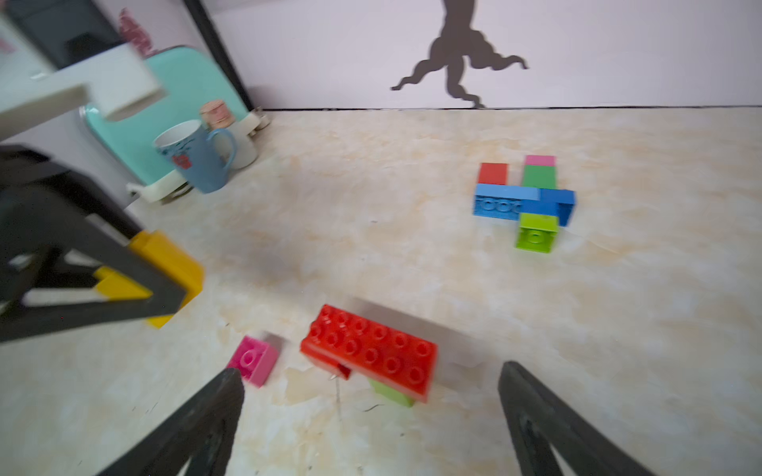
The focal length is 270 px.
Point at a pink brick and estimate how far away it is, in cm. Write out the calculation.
Pixel: (255, 356)
Edge pixels: (236, 350), (271, 370)
Span in pixels = √((271 - 236)² + (370 - 350)²) = 40 px
True span ≈ 3.9 cm
Distance = focal length × true span / span in pixels = 270 × 3.9 / 40 = 26.3 cm
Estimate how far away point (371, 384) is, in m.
0.228
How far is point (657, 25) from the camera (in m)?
0.367
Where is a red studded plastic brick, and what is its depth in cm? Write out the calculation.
Pixel: (390, 356)
Edge pixels: (310, 327), (432, 374)
Span in pixels = √((432 - 310)² + (374 - 327)²) = 131 px
True span ≈ 9.6 cm
Distance = focal length × true span / span in pixels = 270 × 9.6 / 131 = 19.8 cm
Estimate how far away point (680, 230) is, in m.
0.257
